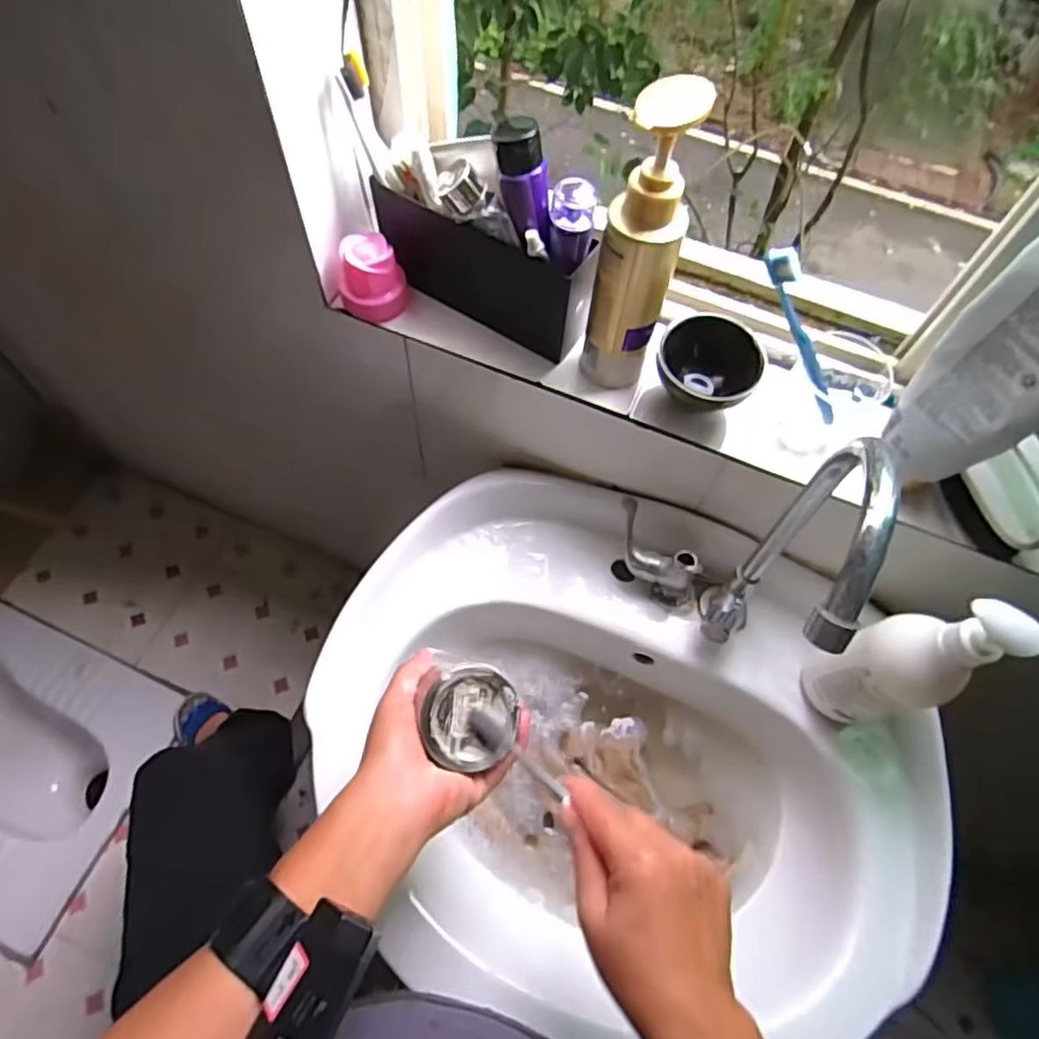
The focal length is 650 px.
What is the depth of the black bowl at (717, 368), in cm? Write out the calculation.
Opposite edges: (655, 360), (766, 360)
Actual size across the line of sight ≈ 9.0 cm
Size in pixels = 766 − 655 = 111 px
Depth = focal length × actual size / size in pixels = 650 × 9.0 / 111 = 52.7 cm
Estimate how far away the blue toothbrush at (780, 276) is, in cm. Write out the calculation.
Opposite edges: (785, 246), (824, 423)
Actual size across the line of sight ≈ 13.0 cm
Size in pixels = √((824 − 785)² + (423 − 246)²) = 181 px
Depth = focal length × actual size / size in pixels = 650 × 13.0 / 181 = 46.7 cm
